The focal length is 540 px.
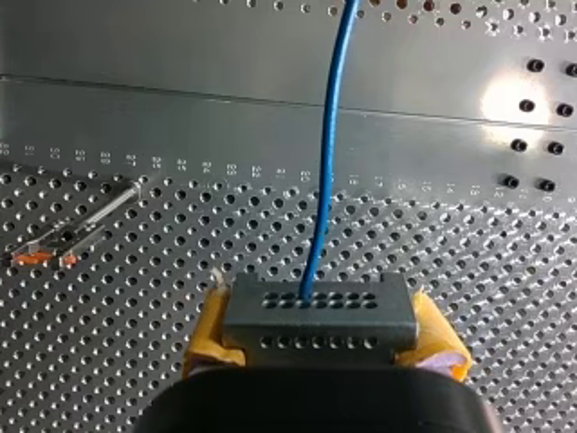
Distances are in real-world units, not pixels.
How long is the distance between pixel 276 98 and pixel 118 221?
0.168 meters

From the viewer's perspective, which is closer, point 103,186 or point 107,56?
point 107,56

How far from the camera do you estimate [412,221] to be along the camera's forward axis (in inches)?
17.69

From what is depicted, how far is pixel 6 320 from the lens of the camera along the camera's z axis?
0.485m

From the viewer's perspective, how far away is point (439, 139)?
0.430m

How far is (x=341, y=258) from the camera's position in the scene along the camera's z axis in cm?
46.1

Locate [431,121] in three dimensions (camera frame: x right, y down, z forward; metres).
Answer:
(0.113, -0.075, 0.426)

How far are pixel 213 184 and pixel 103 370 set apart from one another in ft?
0.664

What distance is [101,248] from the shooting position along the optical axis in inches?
18.25

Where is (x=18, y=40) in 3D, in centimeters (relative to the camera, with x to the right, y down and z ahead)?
(-20.1, -13.1, 42.0)

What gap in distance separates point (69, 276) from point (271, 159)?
0.201 meters

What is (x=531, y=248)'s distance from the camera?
452 mm

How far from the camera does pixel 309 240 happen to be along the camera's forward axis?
0.458 m

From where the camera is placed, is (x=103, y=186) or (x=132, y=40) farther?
(x=103, y=186)

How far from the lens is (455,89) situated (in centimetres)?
41.9

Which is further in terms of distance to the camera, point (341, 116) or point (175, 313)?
point (175, 313)
